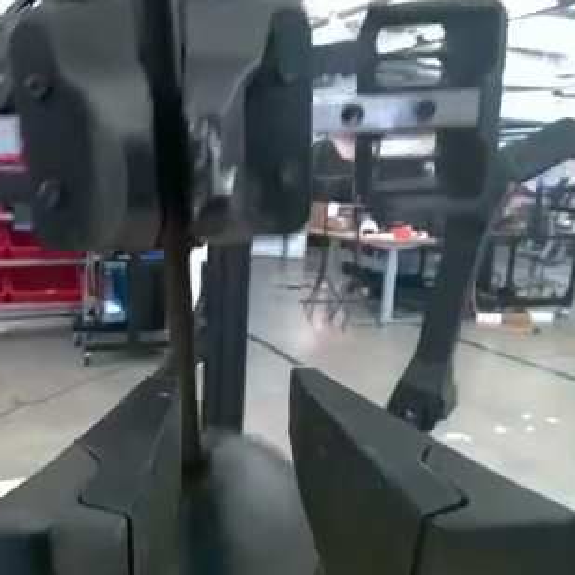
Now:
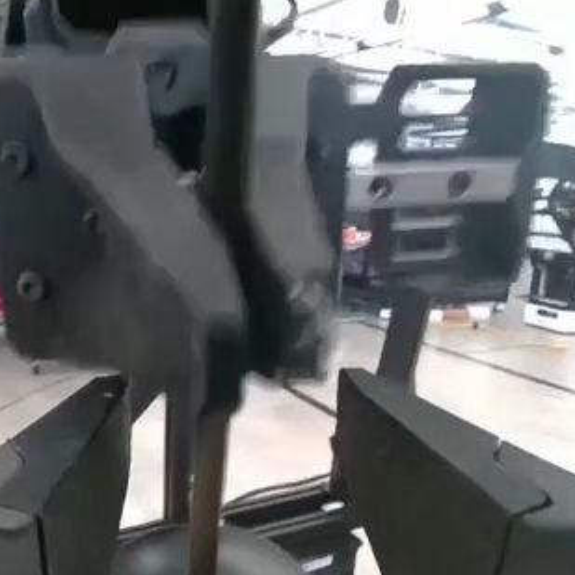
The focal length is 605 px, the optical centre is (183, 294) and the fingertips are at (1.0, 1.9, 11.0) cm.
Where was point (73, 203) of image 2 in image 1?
[78, 122]
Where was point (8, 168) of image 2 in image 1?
[31, 96]
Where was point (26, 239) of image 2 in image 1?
[45, 153]
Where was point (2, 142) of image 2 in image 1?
[26, 75]
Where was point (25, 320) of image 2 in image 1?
[48, 222]
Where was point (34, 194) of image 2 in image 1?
[50, 116]
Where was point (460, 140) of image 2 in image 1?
[436, 79]
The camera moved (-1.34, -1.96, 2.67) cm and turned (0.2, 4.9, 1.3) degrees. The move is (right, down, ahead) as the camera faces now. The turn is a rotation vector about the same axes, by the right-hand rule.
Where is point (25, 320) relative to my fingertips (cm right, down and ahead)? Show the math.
In image 1: (48, 222)
Lens distortion: small
Without the rotation = (48, 222) rotated by (-0.2, -4.9, -1.3) degrees = (-9, 226)
Disparity in y = 226 − 320 = -94 px
Pixels from centre = 226 − 294 = -68 px
Depth = (focal length × move down − pixels from centre × move ahead) / disparity = (605 × (-1.96) − (-68) × 2.67) / (-94) = (-1185.8 − (-181.56)) / (-94) = -1004.24 / (-94) = 10.7 cm
Right of the camera = (x − centre x) × depth / focal length = (25 − 183) × 10.7 / 605 = -2.8 cm
Down from the camera = (y − centre y) × depth / focal length = (320 − 294) × 10.7 / 605 = 0.5 cm
From the fingertips = (right, down, depth) − fingertips = (-2.8, 0.5, 10.7) − (1.0, 1.9, 11.0) = (-3.8, -1.4, -0.3) cm
If I closed now, would that point be between the fingertips? maybe
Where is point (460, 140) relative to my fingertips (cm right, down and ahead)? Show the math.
In image 1: (436, 79)
Lens distortion: small
Without the rotation = (436, 79) rotated by (-0.2, -4.9, -1.3) degrees = (372, 83)
Disparity in x = 372 − 460 = -88 px
Pixels from centre = 372 − 183 = 189 px
Depth = (focal length × move right − pixels from centre × move ahead) / disparity = (605 × (-1.34) − 189 × 2.67) / (-88) = (-810.7 − 504.63) / (-88) = -1315.33 / (-88) = 14.9 cm
Right of the camera = (x − centre x) × depth / focal length = (460 − 183) × 14.9 / 605 = 6.8 cm
Down from the camera = (y − centre y) × depth / focal length = (140 − 294) × 14.9 / 605 = -3.8 cm
From the fingertips = (right, down, depth) − fingertips = (6.8, -3.8, 14.9) − (1.0, 1.9, 11.0) = (5.8, -5.7, 3.9) cm
If I closed now, would that point be between the fingertips? no
